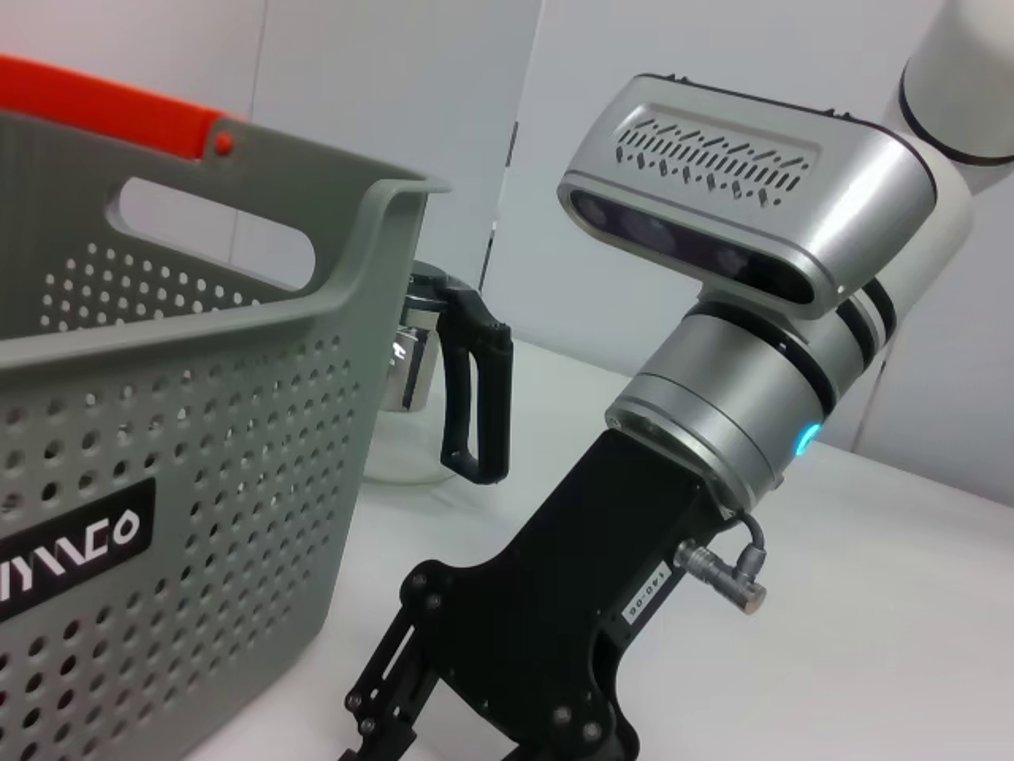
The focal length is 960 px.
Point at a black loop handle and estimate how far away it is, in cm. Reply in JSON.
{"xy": [466, 325], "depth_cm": 53.4}
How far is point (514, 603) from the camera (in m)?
0.299
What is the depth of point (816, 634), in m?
0.513
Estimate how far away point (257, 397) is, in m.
0.289
